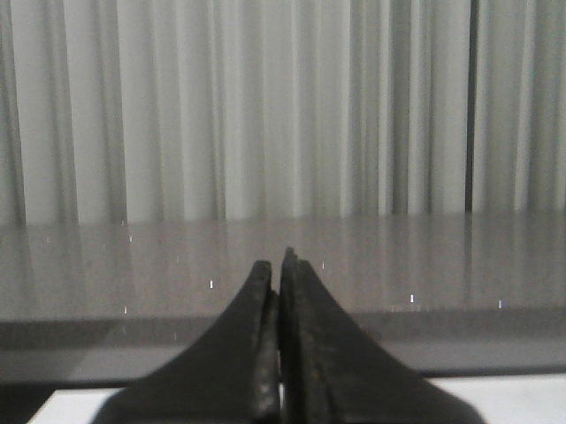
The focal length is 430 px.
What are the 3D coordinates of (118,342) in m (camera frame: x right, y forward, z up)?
(-0.220, 0.581, -0.200)

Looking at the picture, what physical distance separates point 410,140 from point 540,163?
0.38m

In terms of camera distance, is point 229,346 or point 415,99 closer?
point 229,346

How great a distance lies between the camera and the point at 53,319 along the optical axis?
0.58 m

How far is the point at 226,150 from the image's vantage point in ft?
3.94

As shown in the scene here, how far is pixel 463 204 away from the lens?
119.8cm

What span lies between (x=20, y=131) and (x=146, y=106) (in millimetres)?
338

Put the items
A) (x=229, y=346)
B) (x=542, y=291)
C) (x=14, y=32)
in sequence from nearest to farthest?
(x=229, y=346) < (x=542, y=291) < (x=14, y=32)

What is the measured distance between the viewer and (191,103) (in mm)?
1172

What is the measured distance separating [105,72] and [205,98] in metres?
0.27

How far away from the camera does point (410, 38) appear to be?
115.1 centimetres

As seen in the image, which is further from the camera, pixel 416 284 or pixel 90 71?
pixel 90 71

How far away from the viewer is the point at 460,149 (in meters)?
1.18

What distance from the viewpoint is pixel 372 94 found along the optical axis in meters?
1.18

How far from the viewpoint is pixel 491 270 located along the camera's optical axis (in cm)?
70.0

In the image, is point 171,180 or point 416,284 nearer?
point 416,284

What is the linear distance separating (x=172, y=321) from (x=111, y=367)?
107mm

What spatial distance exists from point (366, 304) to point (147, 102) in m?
0.85

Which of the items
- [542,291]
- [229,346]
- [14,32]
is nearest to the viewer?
[229,346]

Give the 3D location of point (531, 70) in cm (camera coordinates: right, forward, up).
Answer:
(65.1, 114.6, 32.1)

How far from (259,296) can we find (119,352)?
1.843 ft

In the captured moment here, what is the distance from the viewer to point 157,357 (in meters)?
0.58

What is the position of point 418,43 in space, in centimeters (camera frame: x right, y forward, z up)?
(35.1, 113.3, 38.6)
